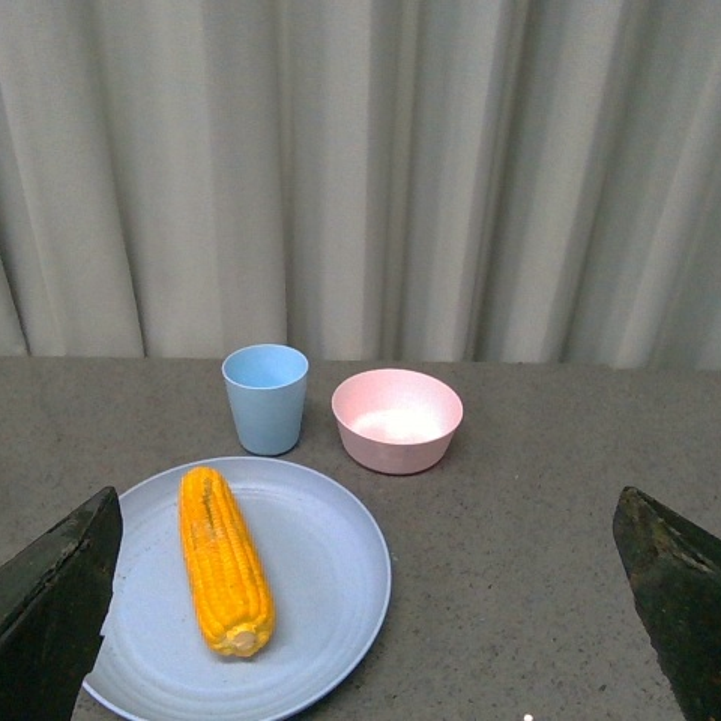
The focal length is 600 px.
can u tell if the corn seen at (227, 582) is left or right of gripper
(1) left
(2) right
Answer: 1
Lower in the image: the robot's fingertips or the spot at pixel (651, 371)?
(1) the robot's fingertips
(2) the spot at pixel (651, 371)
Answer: 1
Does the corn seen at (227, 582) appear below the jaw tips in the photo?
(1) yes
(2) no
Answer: 1
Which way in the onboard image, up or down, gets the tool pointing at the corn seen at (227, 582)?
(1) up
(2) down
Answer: 2
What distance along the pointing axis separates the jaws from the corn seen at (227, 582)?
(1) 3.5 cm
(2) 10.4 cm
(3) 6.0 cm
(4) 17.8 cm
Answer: 4
